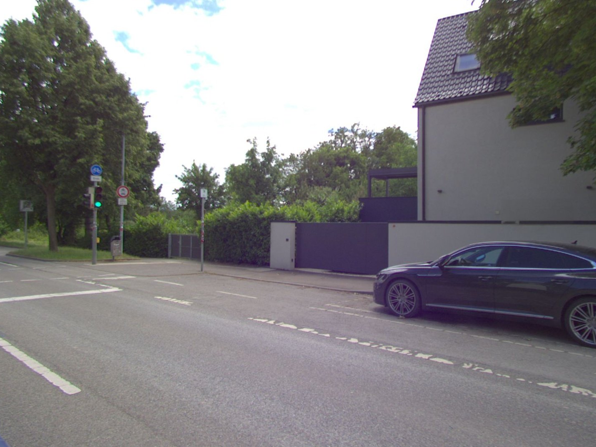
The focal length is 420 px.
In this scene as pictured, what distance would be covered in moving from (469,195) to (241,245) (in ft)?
30.9

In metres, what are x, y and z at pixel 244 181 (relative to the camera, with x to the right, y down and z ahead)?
(-5.76, -4.36, 44.48)

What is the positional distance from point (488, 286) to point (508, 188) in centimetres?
947

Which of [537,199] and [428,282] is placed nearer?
[428,282]

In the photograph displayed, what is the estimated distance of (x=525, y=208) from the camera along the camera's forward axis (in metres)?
14.4

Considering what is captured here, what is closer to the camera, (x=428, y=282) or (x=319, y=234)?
(x=428, y=282)

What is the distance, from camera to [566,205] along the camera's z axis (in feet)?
44.5

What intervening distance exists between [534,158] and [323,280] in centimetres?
838

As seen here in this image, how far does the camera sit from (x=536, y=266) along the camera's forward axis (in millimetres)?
6157

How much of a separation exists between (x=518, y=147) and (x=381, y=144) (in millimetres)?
62397

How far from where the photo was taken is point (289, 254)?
15.4 meters

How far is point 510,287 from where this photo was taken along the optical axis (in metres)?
6.21

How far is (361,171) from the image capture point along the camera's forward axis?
63136 mm

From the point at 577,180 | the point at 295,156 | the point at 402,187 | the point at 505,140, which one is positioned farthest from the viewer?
the point at 295,156

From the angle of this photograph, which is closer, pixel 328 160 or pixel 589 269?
pixel 589 269

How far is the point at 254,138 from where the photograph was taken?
1868 inches

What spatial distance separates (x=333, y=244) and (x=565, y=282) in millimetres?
8945

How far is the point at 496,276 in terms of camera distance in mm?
6408

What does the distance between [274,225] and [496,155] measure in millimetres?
8444

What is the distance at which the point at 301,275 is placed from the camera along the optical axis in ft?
46.6

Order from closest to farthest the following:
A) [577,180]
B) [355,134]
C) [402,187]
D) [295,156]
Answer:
1. [577,180]
2. [402,187]
3. [295,156]
4. [355,134]

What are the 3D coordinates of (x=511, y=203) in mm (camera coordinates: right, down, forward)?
(7466, -689, 14420)

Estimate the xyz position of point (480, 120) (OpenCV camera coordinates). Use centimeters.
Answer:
(664, -365, 1497)
